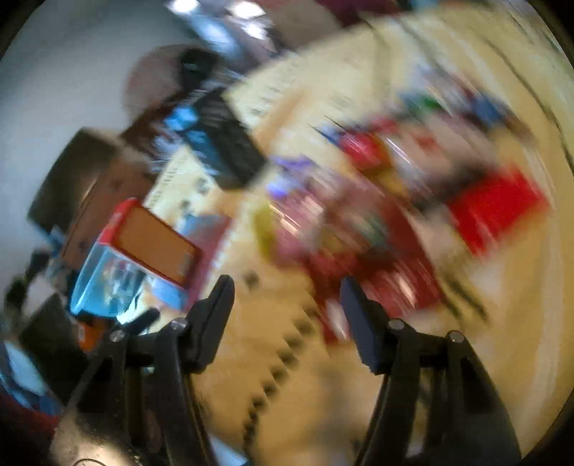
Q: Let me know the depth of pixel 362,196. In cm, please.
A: 22.9 cm
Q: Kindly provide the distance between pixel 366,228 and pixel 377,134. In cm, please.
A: 14.7 cm
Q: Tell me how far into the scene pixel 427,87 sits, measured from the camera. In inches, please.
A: 10.5 in
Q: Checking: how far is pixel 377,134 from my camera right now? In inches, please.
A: 10.4 in
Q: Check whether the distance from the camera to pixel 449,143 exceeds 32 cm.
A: nope
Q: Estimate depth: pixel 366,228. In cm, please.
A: 21.0 cm
